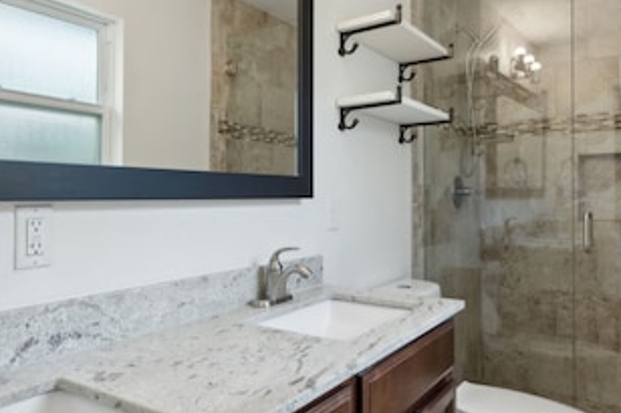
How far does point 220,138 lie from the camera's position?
1359 millimetres

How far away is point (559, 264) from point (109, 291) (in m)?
2.36

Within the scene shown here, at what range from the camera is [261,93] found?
1512 millimetres

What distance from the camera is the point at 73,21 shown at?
3.27 ft

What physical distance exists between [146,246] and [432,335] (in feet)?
2.58

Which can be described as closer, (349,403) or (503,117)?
(349,403)

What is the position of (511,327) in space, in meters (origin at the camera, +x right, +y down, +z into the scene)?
(1.05, 0.64, 2.82)

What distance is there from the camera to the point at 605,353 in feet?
8.68

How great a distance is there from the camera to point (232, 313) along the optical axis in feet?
4.48

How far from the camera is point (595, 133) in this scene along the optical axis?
8.74 ft

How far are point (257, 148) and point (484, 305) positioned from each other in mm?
1891

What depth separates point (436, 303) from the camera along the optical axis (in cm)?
149

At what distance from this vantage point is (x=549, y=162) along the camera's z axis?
108 inches

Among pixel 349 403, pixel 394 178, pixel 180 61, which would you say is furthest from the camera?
pixel 394 178

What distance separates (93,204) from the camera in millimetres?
1059

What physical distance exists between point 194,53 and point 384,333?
2.68 feet

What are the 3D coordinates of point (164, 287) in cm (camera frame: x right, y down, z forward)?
(-35, 19, 119)

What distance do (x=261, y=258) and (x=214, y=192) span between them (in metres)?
0.31

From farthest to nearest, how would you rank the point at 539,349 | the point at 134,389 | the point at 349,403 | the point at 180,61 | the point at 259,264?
the point at 539,349 → the point at 259,264 → the point at 180,61 → the point at 349,403 → the point at 134,389

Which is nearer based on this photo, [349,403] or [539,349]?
[349,403]

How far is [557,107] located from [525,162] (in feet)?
1.02

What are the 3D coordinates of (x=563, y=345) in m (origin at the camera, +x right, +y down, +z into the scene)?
(1.26, 0.70, 2.71)

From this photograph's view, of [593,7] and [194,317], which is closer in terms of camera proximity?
[194,317]
